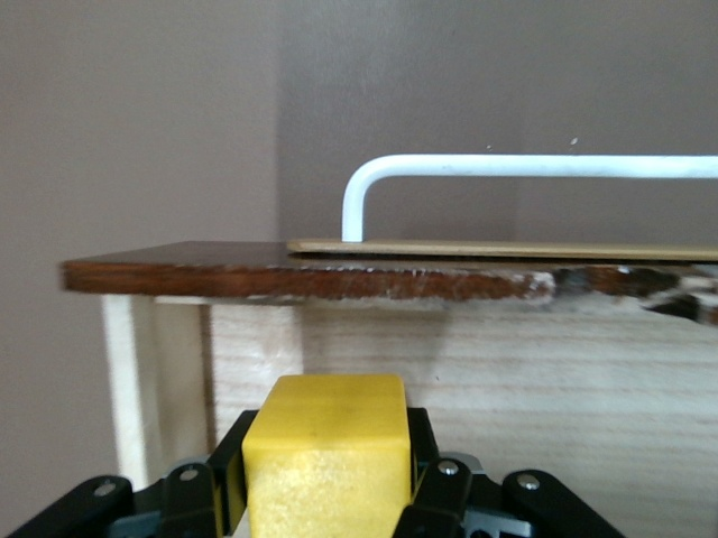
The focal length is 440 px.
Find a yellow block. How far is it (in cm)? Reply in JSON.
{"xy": [325, 447], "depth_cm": 12.4}
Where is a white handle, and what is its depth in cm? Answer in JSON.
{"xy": [629, 167], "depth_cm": 14.3}
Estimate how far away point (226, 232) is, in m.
0.310
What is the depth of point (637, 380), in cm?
18.4
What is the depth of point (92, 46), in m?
0.294
